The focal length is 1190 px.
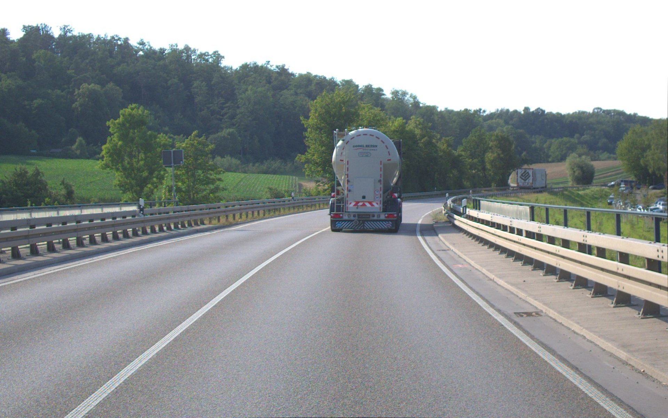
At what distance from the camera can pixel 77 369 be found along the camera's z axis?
10125mm

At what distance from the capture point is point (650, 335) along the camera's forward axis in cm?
1201

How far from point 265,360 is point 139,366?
3.79ft

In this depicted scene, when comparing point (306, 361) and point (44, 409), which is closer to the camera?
point (44, 409)

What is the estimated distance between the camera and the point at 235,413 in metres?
8.29

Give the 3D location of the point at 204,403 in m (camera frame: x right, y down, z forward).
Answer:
(-0.93, 1.44, 8.70)

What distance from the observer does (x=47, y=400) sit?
861cm

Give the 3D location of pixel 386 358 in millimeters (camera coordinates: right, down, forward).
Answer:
(503, 1409, 10975)

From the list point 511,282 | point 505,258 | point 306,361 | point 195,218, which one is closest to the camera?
point 306,361

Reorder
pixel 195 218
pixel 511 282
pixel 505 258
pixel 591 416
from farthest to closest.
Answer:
1. pixel 195 218
2. pixel 505 258
3. pixel 511 282
4. pixel 591 416

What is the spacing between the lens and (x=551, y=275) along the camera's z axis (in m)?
19.8

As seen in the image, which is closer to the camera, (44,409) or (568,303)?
(44,409)

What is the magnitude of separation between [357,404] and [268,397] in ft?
2.26

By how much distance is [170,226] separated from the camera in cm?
4043

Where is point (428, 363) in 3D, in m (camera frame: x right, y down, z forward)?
(0.89, 1.44, 10.88)

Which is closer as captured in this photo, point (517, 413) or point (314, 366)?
point (517, 413)

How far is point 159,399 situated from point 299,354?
257 centimetres

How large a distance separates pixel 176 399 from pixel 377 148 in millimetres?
34446

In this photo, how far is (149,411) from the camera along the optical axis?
8.30 metres

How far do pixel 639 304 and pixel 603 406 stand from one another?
5.93 meters

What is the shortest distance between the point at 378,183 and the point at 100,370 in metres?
32.7

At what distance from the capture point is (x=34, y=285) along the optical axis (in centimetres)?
1868

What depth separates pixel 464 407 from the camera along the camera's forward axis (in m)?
8.57
